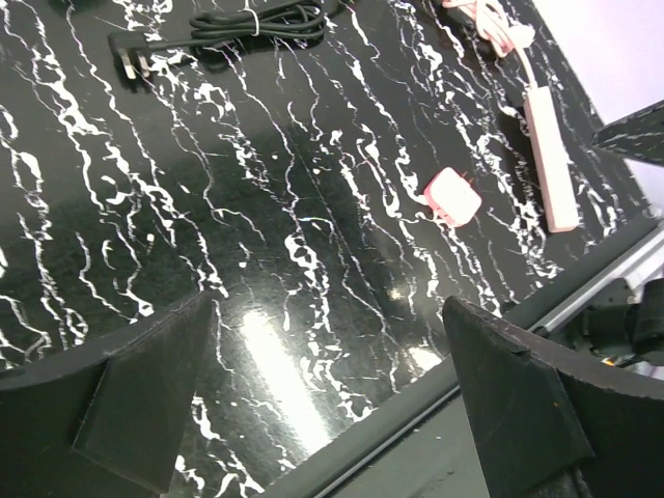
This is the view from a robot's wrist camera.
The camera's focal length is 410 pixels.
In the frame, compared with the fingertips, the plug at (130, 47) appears higher.
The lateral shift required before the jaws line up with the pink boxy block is 143 mm to the right.
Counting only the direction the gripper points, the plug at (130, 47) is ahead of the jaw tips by 322 mm.
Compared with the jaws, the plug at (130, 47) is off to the left.
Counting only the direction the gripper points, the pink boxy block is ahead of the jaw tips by 291 mm.
